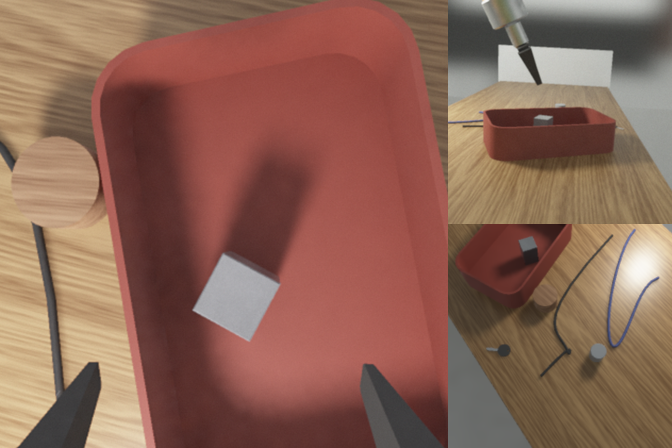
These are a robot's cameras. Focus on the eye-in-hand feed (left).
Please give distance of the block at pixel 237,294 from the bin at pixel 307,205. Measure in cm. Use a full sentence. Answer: The distance separating the block at pixel 237,294 and the bin at pixel 307,205 is roughly 8.0 cm.
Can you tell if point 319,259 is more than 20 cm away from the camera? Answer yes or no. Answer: Yes
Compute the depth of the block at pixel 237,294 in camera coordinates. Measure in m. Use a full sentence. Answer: The depth of the block at pixel 237,294 is 0.249 m.
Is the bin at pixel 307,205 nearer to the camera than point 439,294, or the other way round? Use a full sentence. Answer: Out of point 439,294 and the bin at pixel 307,205, closest to the camera is point 439,294.
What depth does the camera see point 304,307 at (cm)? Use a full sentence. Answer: Point 304,307 appears at a camera distance of 29.5 cm.
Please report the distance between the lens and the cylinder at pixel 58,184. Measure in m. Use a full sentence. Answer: The distance between the lens and the cylinder at pixel 58,184 is 0.281 m.
